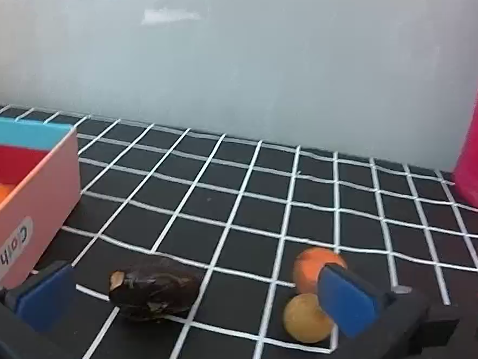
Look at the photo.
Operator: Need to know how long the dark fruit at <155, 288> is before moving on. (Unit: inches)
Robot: 1.8 inches.
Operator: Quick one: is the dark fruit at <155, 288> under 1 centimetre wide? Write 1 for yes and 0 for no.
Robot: 0
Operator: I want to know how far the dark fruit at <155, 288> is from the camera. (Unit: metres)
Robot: 0.183 metres.
